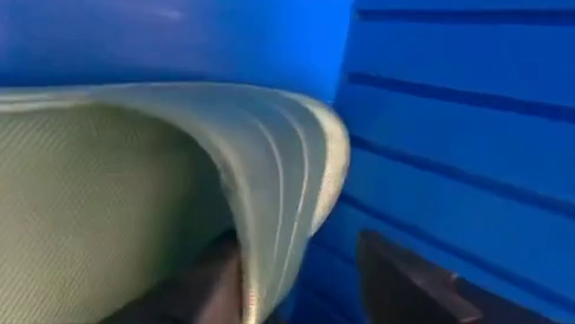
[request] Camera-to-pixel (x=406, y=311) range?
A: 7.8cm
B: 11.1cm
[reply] A
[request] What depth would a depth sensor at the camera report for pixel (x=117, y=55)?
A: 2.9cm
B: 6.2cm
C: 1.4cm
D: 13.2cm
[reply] D
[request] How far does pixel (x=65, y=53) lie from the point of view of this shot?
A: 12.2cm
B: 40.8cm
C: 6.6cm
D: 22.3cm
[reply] A
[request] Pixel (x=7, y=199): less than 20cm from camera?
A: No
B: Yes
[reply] B
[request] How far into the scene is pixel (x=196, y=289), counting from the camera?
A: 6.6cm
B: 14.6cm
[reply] A
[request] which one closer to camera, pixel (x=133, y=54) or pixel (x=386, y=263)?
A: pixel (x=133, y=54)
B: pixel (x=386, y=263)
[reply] B
